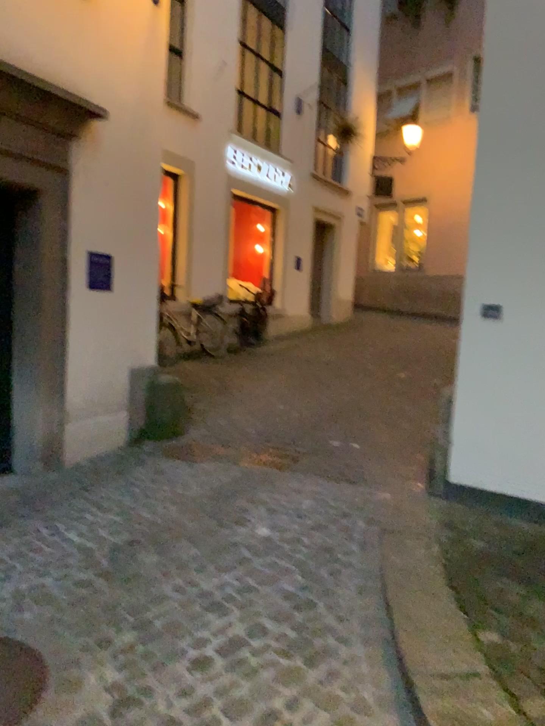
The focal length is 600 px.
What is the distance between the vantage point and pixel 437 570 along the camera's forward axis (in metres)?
2.72

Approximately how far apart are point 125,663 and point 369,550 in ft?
4.47

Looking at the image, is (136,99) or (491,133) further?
(136,99)

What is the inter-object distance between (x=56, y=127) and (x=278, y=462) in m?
2.93

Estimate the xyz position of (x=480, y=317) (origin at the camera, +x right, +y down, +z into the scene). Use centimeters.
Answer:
(122, -22, 352)

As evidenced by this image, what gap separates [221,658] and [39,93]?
356 cm

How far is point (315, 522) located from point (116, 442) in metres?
2.06

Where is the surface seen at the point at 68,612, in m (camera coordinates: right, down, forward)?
(-0.81, 1.03, 2.41)

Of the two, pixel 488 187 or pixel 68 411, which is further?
pixel 68 411

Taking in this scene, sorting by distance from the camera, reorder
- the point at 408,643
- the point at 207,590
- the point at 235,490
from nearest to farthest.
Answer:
1. the point at 408,643
2. the point at 207,590
3. the point at 235,490

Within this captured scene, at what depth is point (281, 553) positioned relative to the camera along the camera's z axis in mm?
2992

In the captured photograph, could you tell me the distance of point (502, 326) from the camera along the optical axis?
346 centimetres

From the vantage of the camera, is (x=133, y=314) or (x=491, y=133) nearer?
(x=491, y=133)

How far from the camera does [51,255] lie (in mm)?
4207

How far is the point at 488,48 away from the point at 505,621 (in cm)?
298

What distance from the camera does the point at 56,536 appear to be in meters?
3.13

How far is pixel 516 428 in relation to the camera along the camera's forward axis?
11.3ft

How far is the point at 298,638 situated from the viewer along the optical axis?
7.51ft

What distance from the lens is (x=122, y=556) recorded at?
2.92m

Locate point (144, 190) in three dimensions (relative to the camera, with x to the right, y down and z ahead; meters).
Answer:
(-1.02, -1.33, 4.86)

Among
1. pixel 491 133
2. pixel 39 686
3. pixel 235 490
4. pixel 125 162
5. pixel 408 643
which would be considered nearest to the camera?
pixel 39 686

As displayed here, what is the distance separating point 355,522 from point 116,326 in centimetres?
250

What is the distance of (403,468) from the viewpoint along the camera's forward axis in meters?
4.66
